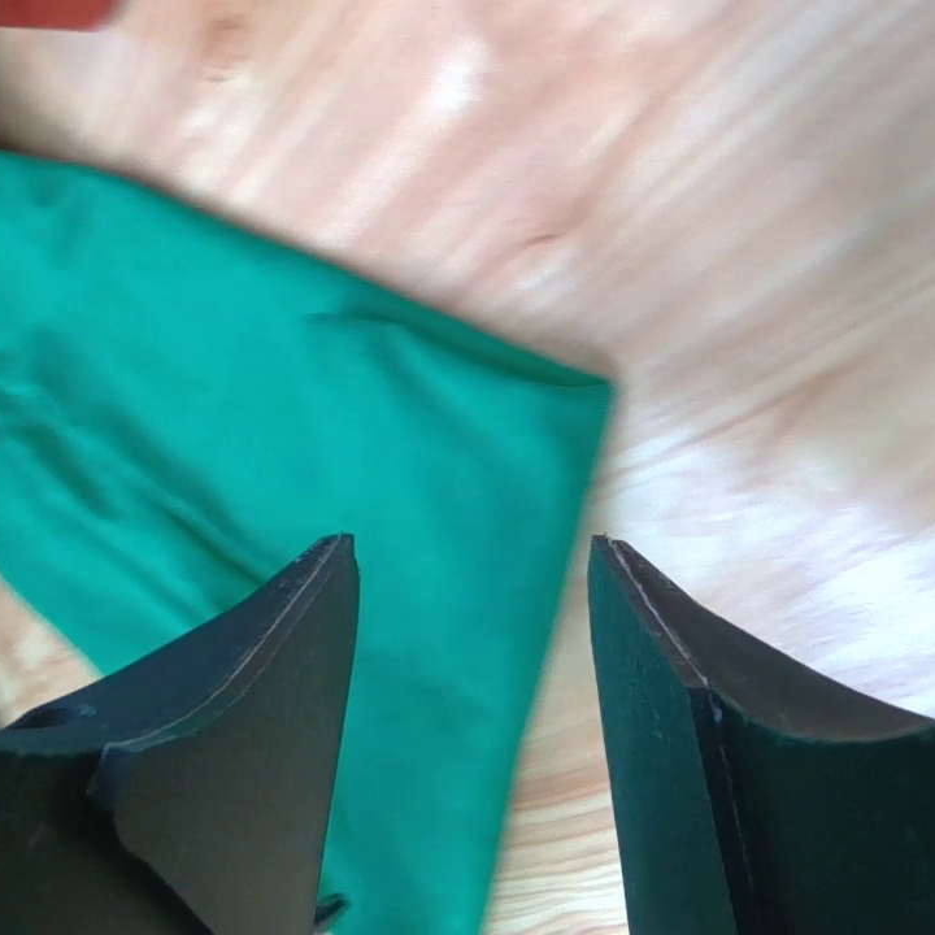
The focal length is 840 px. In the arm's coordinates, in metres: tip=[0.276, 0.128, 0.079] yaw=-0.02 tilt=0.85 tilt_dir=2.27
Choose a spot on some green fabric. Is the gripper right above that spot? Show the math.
Green fabric: pixel (220, 407)
Spot straight below the gripper: (641, 473)
Offset right in the image ≈ -0.153 m
Offset up in the image ≈ -0.002 m
Image right, in the arm's axes = (cos(yaw), sin(yaw)) = (cos(-0.02), sin(-0.02)) = (1.000, -0.020)
Image up, in the arm's axes = (-sin(yaw), cos(yaw)) = (0.020, 1.000)
Move = offset right × image right + offset up × image up = -0.153 × (1.000, -0.020) + (-0.002) × (0.020, 1.000) = (-0.153, 0.001) m
Goal = tip + move = (0.276, 0.128) + (-0.153, 0.001) = (0.123, 0.129) m
Distance to move = √((-0.153)² + 0.001²) = 0.153 m
Lined up (within 0.02 m)? 0.153 ≥ 0.02, so no
